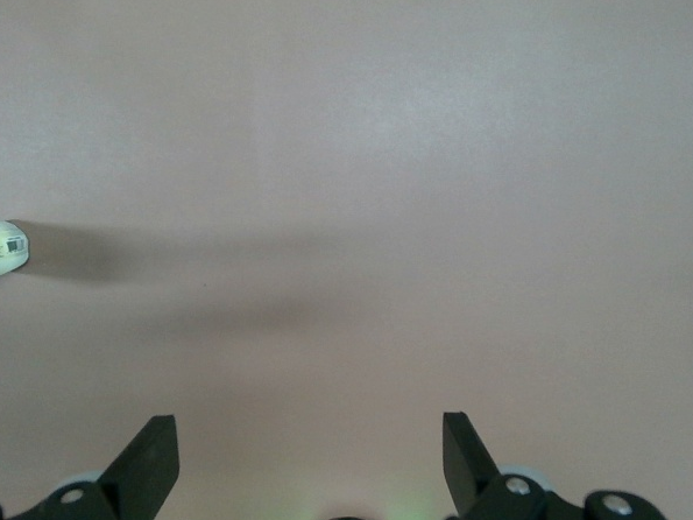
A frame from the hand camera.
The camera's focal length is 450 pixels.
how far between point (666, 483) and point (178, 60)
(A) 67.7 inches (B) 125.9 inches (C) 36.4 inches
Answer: (C) 36.4 inches
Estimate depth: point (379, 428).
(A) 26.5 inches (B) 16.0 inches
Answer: (A) 26.5 inches
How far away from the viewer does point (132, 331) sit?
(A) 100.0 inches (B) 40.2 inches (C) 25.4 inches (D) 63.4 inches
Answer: (C) 25.4 inches
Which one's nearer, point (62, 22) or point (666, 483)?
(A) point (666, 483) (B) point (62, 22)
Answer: (B) point (62, 22)
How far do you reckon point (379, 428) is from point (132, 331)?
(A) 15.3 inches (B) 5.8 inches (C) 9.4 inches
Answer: (A) 15.3 inches
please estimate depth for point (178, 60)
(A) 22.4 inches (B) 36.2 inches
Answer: (A) 22.4 inches
